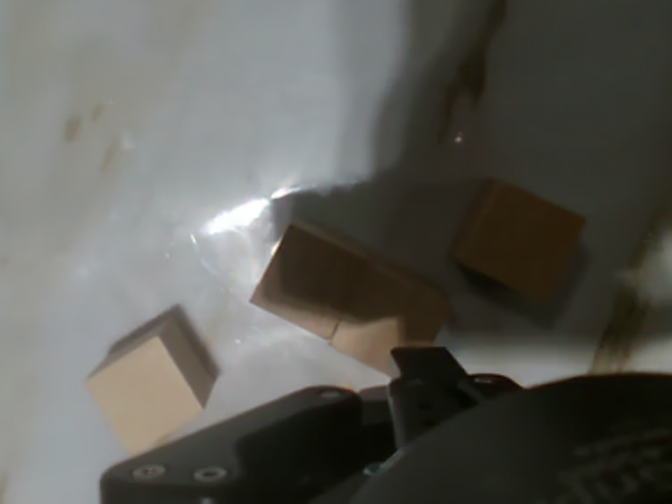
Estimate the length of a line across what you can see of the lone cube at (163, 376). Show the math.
Actual size ~ 4.5 cm
Opposite edges: (103, 413), (207, 349)
Apparent size = sqrt((207 - 103)**2 + (413 - 349)**2) = 122 px
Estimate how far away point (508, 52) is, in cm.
28.3
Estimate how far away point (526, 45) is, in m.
0.283
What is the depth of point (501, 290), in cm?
28.9
